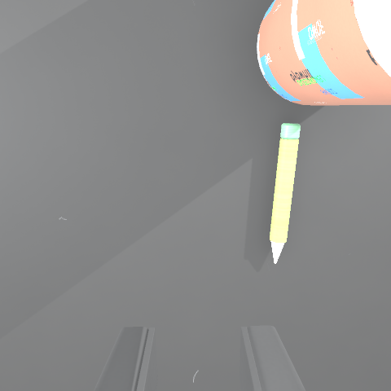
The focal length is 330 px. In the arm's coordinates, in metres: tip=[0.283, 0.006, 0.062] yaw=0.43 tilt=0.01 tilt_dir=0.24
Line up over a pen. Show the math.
Pen: at (283, 186)
Spot straight below the gripper: (193, 212)
Error right in the image ≈ 0.056 m
Error up in the image ≈ 0.018 m
Image right, in the arm's axes = (cos(yaw), sin(yaw)) = (cos(0.43), sin(0.43)) = (0.909, 0.417)
Image up, in the arm's axes = (-sin(yaw), cos(yaw)) = (-0.417, 0.909)
Move = error right * image right + error up * image up = 0.056 * (0.909, 0.417) + 0.018 * (-0.417, 0.909) = (0.043, 0.040) m
Target = tip + move = (0.283, 0.006) + (0.043, 0.040) = (0.326, 0.046) m
Length of the move = sqrt(0.043^2 + 0.040^2) = 0.059 m
Lined up already (within 0.02 m)? 0.059 >= 0.02, so no
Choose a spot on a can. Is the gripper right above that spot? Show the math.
Can: at (358, 51)
Spot straight below the gripper: (193, 212)
Error right in the image ≈ 0.043 m
Error up in the image ≈ 0.080 m
Image right, in the arm's axes = (cos(yaw), sin(yaw)) = (cos(0.43), sin(0.43)) = (0.909, 0.417)
Image up, in the arm's axes = (-sin(yaw), cos(yaw)) = (-0.417, 0.909)
Move = error right * image right + error up * image up = 0.043 * (0.909, 0.417) + 0.080 * (-0.417, 0.909) = (0.006, 0.091) m
Target = tip + move = (0.283, 0.006) + (0.006, 0.091) = (0.289, 0.097) m
Length of the move = sqrt(0.006^2 + 0.091^2) = 0.091 m
Lined up (within 0.02 m)? 0.091 >= 0.02, so no
